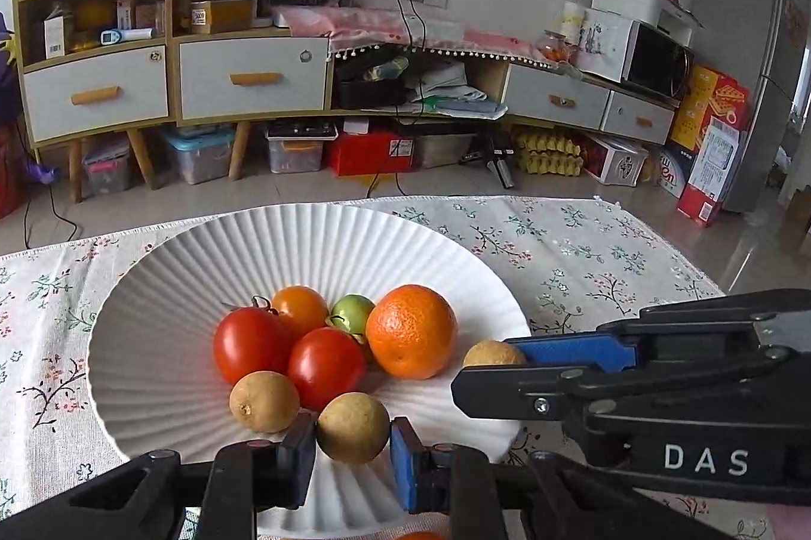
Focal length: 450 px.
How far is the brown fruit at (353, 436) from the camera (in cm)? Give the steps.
Actual span: about 2.6 cm
Opposite edges: (353, 392), (353, 465)
Span in the image = 465 - 392 = 73 px
Depth = focal length * actual span / span in the image = 450 * 2.6 / 73 = 16.0 cm
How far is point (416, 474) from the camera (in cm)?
10.9
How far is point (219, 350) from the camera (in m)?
0.19
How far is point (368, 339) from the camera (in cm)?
20.0
